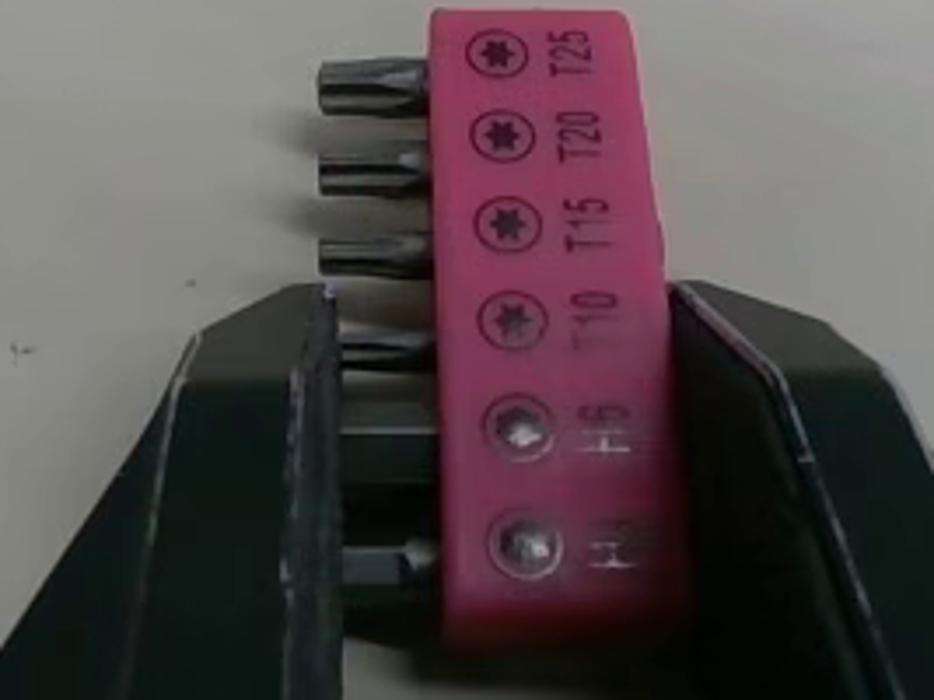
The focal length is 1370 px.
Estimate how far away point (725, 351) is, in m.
0.081
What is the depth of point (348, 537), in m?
0.090
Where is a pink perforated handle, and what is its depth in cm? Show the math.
Location: (564, 540)
Opposite edges: (438, 331), (665, 323)
Span in the image = √((665 - 438)² + (331 - 323)²) = 227 px
Physical span ≈ 1.5 cm
Depth = focal length · physical span / span in the image = 1370 · 1.5 / 227 = 9.1 cm
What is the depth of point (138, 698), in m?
0.061
